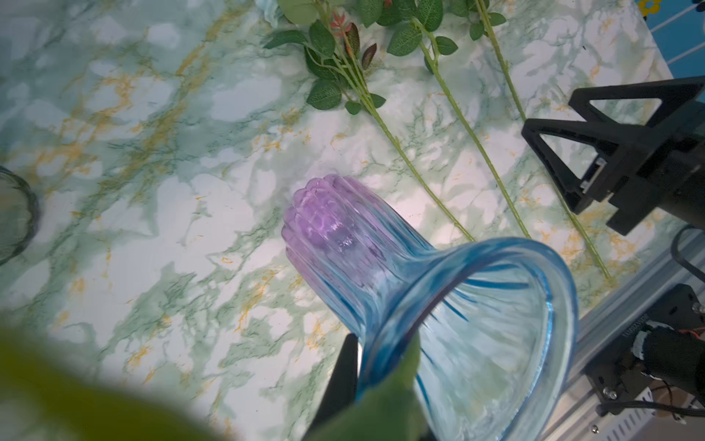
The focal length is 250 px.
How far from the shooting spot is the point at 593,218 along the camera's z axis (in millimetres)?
352

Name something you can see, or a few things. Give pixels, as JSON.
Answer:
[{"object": "ribbed glass vase", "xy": [380, 268]}]

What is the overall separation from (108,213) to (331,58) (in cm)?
28.8

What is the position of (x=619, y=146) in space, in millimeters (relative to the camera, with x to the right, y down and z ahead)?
(165, -37, 159)

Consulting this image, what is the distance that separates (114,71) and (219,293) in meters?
0.25

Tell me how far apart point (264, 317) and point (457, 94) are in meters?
0.35

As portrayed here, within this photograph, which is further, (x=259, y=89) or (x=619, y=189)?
(x=259, y=89)

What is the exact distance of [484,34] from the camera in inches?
12.94

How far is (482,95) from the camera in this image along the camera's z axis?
0.33m

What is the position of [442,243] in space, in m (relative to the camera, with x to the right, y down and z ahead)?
(0.101, 0.044, 0.317)

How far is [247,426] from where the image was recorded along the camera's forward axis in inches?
10.95

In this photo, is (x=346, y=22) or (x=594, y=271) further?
(x=594, y=271)

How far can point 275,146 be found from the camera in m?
0.29

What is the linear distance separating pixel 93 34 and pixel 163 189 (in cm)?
16.9

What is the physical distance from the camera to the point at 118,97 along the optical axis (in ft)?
0.87

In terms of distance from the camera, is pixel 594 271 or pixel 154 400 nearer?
pixel 154 400

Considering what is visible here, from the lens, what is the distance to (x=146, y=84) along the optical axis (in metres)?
0.27

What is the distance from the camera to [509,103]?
336mm
